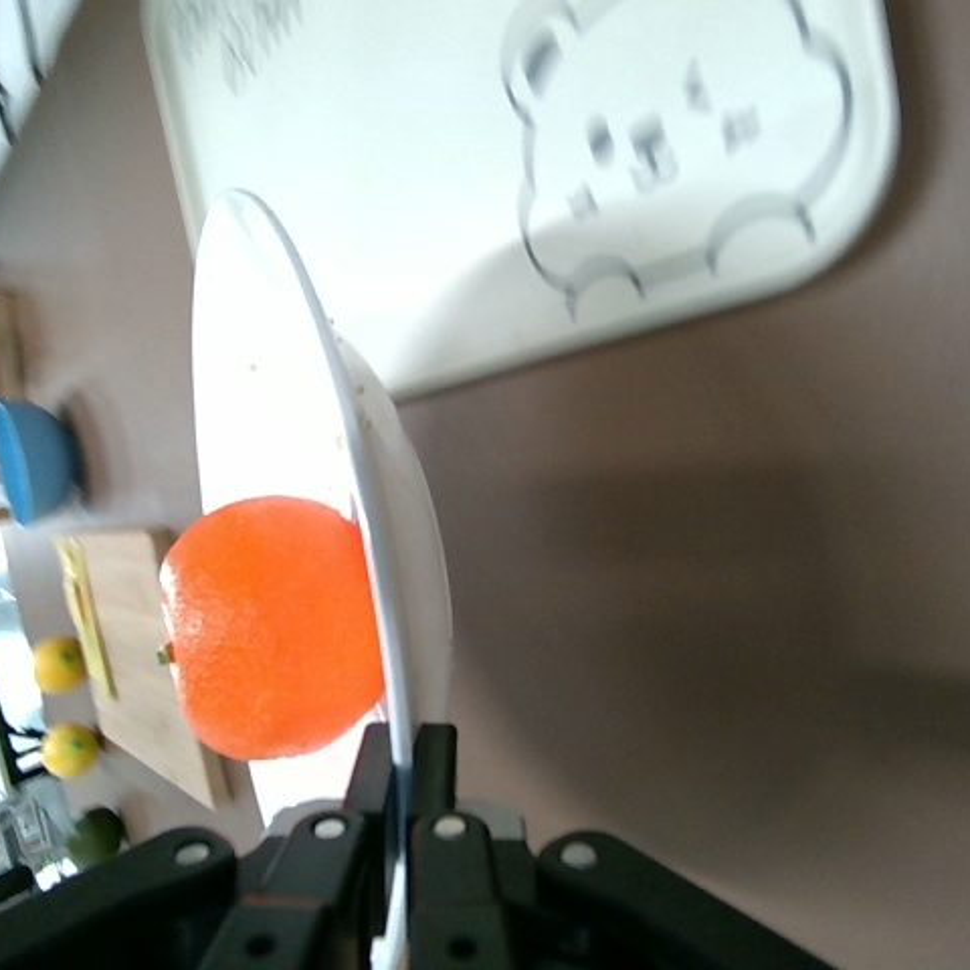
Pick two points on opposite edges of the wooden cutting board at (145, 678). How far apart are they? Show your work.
Real size ≈ 24.1 cm
Endpoints: (111, 533), (169, 781)
Size in the image = √((169 - 111)² + (781 - 533)²) = 255 px
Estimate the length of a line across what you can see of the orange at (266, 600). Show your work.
Real size ≈ 6.5 cm
Endpoints: (250, 501), (292, 754)
Size in the image = √((292 - 250)² + (754 - 501)²) = 256 px
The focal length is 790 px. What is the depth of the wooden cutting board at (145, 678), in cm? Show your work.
Depth = focal length · real size / size in the image = 790 · 24.1 / 255 = 74.7 cm
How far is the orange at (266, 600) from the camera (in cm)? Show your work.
Depth = focal length · real size / size in the image = 790 · 6.5 / 256 = 20.1 cm
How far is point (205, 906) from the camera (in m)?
0.105
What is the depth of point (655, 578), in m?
0.267
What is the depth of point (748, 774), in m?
0.253
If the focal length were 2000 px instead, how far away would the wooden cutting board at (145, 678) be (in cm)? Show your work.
Depth = focal length · real size / size in the image = 2000 · 24.1 / 255 = 189.0 cm
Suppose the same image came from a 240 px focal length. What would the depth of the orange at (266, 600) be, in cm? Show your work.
Depth = focal length · real size / size in the image = 240 · 6.5 / 256 = 6.1 cm
